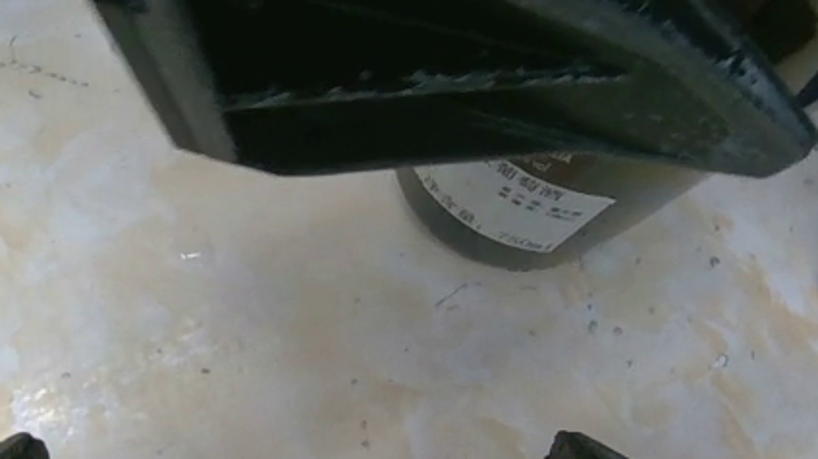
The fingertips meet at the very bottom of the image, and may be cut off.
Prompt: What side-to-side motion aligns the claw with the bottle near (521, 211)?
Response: 4.9 centimetres to the right

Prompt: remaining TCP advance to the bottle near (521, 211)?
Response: 6.3 centimetres

